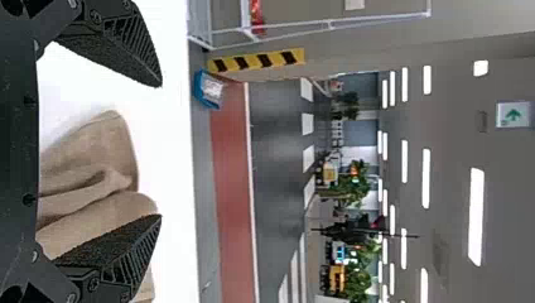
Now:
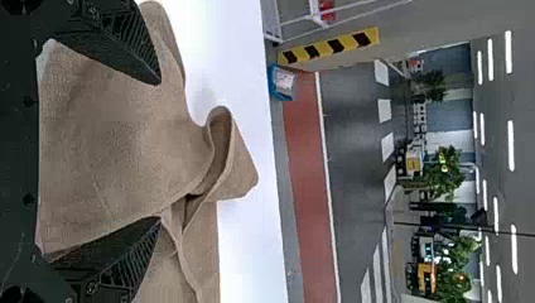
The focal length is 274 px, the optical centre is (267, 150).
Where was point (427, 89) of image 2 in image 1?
[344, 107]
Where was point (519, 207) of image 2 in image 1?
[408, 213]
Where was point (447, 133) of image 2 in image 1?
[358, 148]
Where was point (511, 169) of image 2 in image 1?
[404, 181]
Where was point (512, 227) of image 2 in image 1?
[403, 231]
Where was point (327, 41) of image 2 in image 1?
[257, 54]
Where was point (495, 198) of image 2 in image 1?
[392, 206]
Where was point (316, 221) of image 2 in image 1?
[238, 229]
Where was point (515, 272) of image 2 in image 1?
[404, 268]
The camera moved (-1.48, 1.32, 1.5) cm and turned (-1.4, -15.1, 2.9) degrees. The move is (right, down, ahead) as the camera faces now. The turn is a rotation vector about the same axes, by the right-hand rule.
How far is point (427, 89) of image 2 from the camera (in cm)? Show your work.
Same point in image 1: (344, 107)
Lens distortion: small
Without the rotation = (344, 107) rotated by (1.4, 15.1, -2.9) degrees = (428, 88)
Parallax in x = 428 - 427 = 1 px, too small to triangulate
Depth ≈ 1258.0 cm
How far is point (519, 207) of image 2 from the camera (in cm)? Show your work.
Same point in image 1: (408, 213)
Lens distortion: small
Without the rotation = (408, 213) rotated by (1.4, 15.1, -2.9) degrees = (519, 207)
Parallax in x = 519 - 519 = 0 px, too small to triangulate
Depth ≈ 613.0 cm
